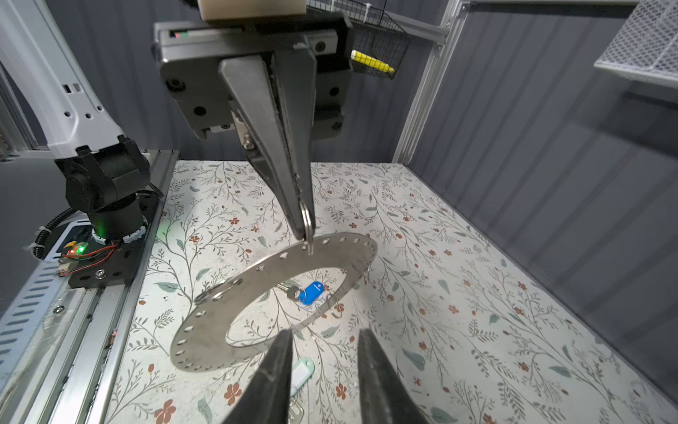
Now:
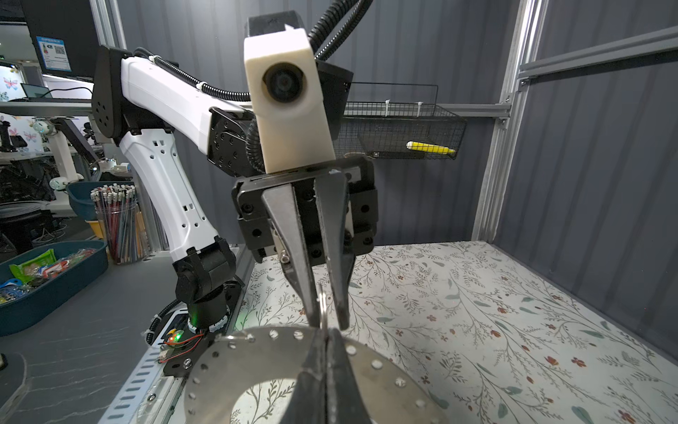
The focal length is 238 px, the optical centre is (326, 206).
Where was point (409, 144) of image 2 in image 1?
[353, 53]
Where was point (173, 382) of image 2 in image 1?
[86, 293]
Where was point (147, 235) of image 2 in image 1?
[1, 128]
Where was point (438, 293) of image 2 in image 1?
[360, 205]
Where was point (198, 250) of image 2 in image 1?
[94, 150]
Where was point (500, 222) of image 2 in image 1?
[417, 148]
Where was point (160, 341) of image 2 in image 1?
[56, 255]
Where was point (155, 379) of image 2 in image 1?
[59, 292]
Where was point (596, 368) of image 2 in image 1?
[457, 255]
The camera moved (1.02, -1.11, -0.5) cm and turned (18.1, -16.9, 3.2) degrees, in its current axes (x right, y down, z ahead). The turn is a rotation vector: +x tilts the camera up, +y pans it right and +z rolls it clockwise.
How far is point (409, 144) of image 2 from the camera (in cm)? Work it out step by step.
Same point in image 1: (353, 53)
Lens distortion: small, but non-square pixels can throw off triangulation
Depth ≈ 54.6 cm
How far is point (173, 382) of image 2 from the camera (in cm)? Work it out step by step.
Same point in image 1: (86, 293)
Lens distortion: small, but non-square pixels can throw off triangulation
Depth ≈ 34.2 cm
